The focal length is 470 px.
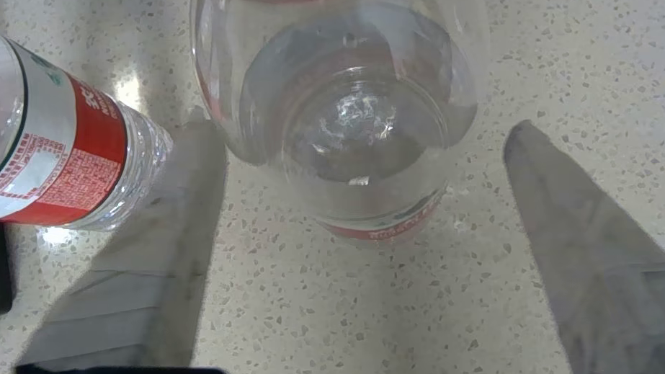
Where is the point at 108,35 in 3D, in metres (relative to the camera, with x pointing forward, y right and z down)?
(0.260, -0.129, -0.087)

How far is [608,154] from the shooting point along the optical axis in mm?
214

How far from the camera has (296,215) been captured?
223mm

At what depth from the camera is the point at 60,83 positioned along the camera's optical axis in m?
0.158

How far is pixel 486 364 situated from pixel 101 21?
0.271 m

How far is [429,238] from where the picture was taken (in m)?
0.213

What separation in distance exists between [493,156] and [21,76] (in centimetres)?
18.8

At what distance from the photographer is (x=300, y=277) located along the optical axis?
217 millimetres

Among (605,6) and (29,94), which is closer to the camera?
(29,94)

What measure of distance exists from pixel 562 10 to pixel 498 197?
0.101m

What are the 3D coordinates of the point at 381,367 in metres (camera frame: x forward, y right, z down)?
(0.210, 0.022, 0.081)

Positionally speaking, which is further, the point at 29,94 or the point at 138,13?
the point at 138,13

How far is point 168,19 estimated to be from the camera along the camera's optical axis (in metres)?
0.256

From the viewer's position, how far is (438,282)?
21.0cm

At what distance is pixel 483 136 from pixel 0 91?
19.0 centimetres

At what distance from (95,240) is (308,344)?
128mm

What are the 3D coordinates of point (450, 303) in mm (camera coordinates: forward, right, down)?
(208, 53, 52)

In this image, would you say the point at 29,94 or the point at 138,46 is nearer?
the point at 29,94

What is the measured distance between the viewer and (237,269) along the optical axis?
0.222 m

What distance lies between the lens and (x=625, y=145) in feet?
0.702

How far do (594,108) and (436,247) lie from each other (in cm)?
10.1
